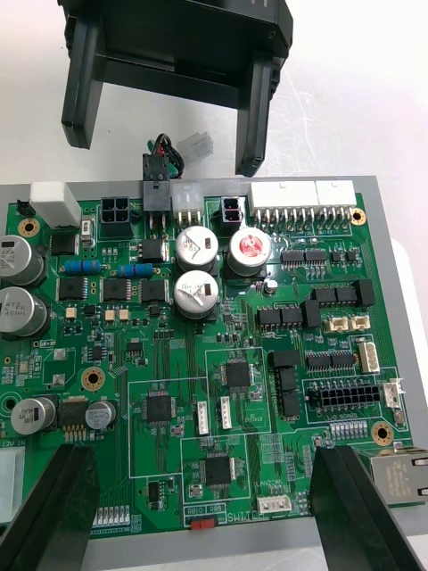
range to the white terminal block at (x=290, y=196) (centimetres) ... 16.2
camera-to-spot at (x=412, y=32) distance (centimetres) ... 43.0
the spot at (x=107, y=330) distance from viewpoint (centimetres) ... 14.8
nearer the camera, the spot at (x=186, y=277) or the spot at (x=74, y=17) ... spot at (x=186, y=277)
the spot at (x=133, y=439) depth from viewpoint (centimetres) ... 13.8
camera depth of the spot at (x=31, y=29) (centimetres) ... 38.5
